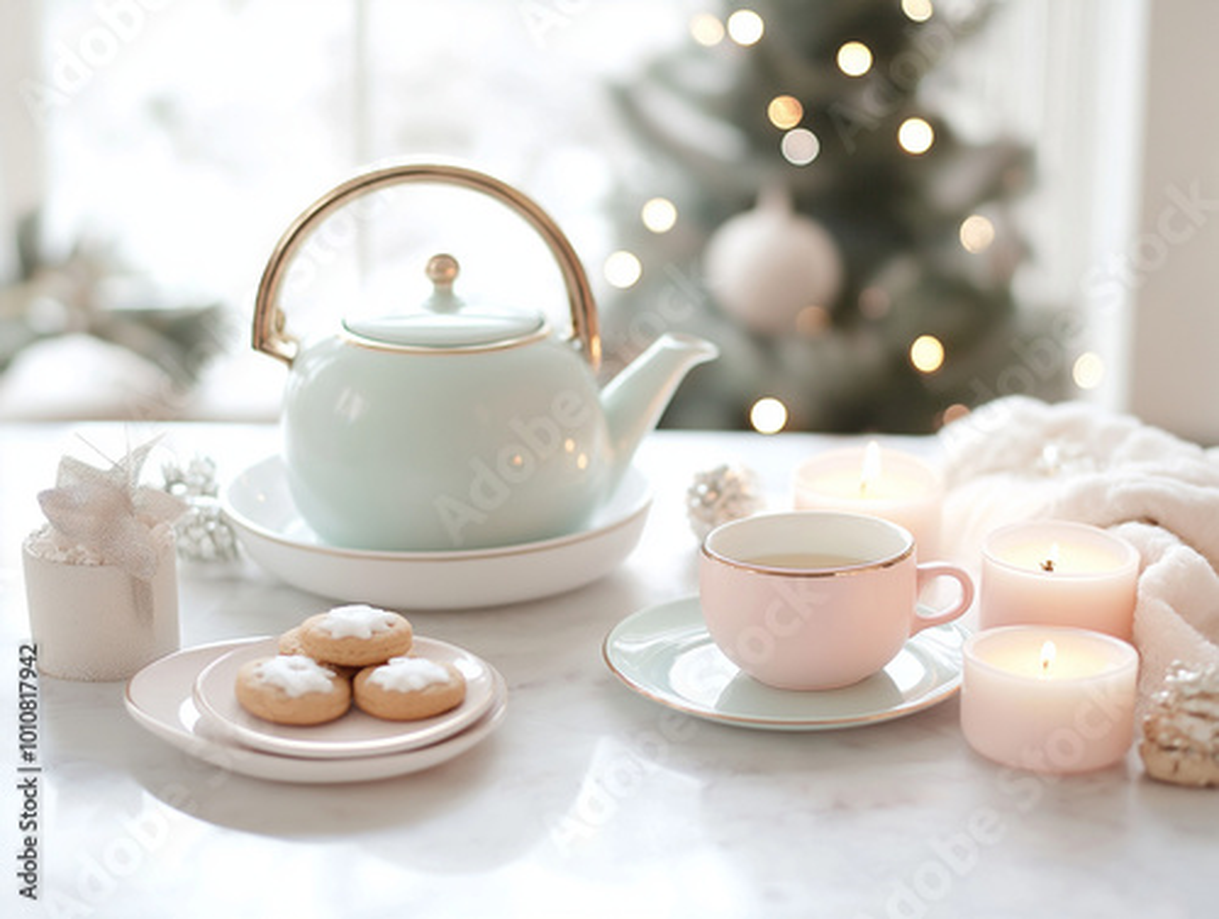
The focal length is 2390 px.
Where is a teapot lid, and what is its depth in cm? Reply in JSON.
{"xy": [449, 320], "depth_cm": 117.9}
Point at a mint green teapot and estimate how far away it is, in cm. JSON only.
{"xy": [459, 403], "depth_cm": 115.1}
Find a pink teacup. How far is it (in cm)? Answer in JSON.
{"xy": [817, 596], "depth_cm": 102.5}
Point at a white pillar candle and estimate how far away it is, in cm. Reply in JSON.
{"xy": [1049, 698], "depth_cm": 98.7}
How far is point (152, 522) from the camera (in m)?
1.09
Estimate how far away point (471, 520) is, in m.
1.16
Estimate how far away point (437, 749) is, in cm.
98.8
